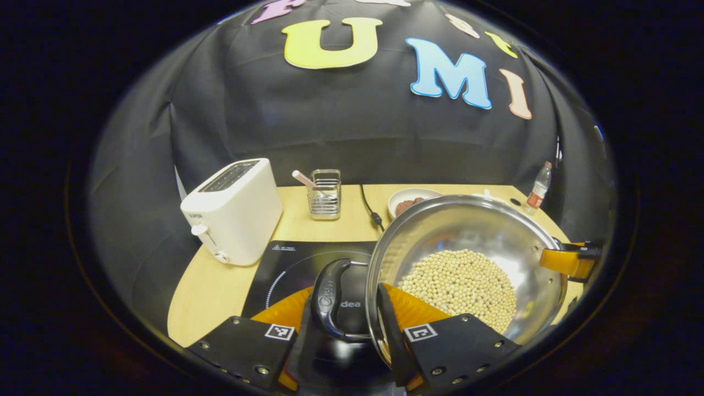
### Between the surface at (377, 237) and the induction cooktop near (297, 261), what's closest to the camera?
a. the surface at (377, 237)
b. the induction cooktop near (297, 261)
b

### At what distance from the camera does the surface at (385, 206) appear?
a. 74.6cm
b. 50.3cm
b

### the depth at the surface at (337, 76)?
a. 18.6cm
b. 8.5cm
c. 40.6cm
c

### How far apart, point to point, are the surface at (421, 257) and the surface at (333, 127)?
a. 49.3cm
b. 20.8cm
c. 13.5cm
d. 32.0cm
a

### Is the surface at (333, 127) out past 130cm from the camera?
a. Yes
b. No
b

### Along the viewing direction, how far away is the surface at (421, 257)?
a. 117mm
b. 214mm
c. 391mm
b

